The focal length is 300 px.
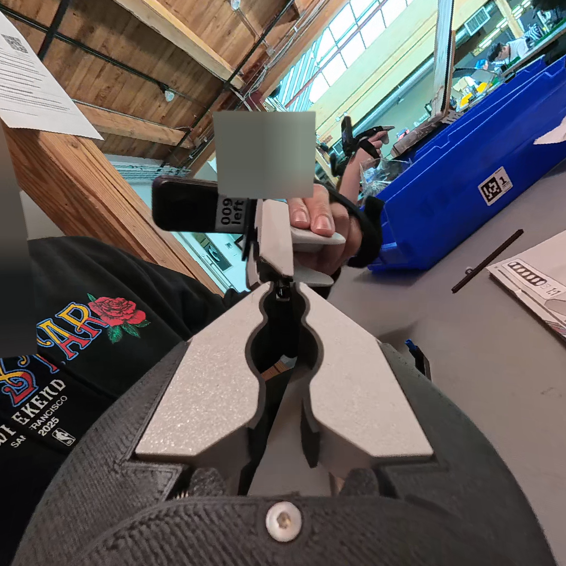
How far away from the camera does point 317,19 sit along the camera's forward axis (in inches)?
182.30

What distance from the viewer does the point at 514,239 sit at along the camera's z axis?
30.6 centimetres

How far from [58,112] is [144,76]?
11.517ft

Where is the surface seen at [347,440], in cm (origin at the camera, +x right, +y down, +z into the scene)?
(1.4, 3.5, 6.3)

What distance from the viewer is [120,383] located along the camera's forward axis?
0.275 metres

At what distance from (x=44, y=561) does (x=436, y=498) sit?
0.067 meters

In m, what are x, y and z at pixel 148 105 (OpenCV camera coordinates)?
(-1.761, -2.240, 4.209)

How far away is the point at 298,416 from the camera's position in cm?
28.9

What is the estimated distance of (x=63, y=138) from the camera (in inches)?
34.09

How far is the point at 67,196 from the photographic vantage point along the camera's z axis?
0.827 m

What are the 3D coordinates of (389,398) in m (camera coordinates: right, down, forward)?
(0.027, 0.030, 0.073)

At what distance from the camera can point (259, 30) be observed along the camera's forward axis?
455.5 cm

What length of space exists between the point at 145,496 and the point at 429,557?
0.049 meters

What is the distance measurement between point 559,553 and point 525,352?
110 mm

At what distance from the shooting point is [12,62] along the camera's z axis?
88.9 cm

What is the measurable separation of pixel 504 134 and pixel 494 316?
0.909ft

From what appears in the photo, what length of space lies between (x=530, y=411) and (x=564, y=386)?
21mm

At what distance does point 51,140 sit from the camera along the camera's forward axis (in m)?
0.823
